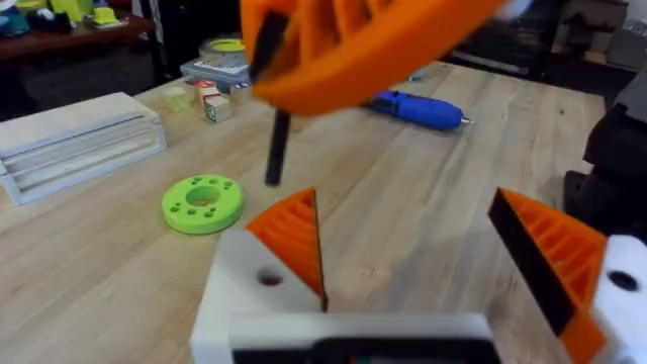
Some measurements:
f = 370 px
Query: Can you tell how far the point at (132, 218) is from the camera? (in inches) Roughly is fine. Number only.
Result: 16
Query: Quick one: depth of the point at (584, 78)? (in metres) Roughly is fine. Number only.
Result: 1.48
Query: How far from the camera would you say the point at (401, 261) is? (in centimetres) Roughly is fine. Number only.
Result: 38
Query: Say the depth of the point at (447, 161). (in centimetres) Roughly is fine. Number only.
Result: 54
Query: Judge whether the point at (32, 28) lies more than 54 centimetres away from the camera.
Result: yes
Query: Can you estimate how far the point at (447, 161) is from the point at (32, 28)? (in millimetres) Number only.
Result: 1463
